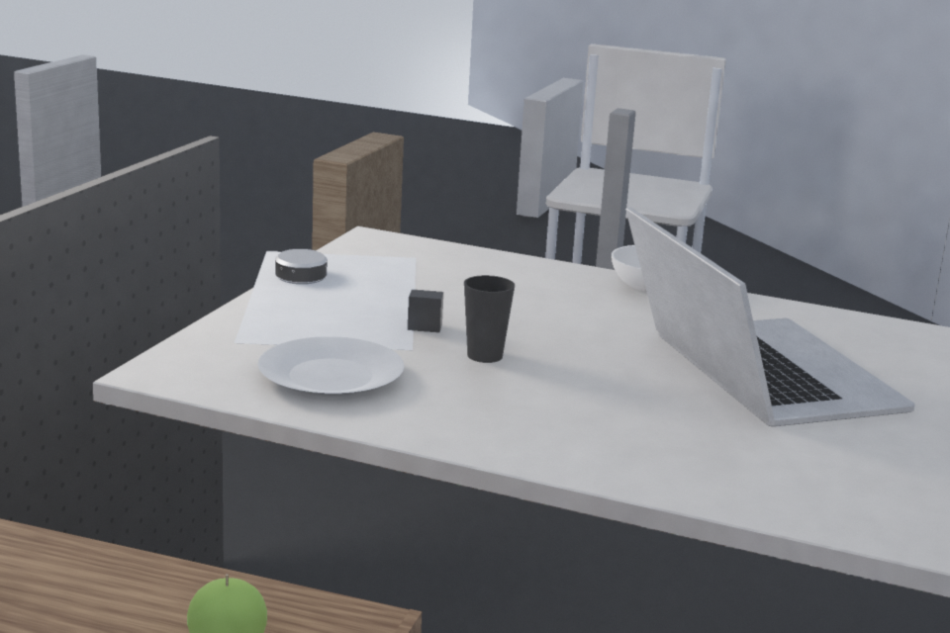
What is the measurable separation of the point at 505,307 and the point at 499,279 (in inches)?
2.35

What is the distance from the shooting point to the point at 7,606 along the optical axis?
48.13 inches

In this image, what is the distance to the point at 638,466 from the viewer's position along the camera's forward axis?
173.2 centimetres

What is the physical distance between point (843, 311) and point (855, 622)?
898mm

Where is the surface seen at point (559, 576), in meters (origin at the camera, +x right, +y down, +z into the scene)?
(0.182, 0.557, 3.015)

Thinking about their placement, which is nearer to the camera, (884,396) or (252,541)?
(884,396)

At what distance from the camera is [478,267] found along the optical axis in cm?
241.2

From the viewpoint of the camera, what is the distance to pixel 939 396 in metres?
1.993

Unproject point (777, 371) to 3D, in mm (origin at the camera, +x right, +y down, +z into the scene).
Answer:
(433, 79, 2012)

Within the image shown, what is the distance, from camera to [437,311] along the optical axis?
2.102m

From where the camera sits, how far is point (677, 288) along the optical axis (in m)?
1.988

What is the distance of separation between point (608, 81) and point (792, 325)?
7.447 ft

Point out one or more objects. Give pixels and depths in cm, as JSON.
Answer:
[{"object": "can", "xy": [301, 266], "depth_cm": 226.8}, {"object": "block", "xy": [425, 311], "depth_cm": 210.3}]

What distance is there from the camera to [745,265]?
16.729ft

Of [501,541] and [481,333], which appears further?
[501,541]

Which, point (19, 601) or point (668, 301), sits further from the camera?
point (668, 301)

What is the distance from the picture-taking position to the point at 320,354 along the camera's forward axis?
1.992 m

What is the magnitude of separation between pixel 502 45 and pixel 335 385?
530.1 cm
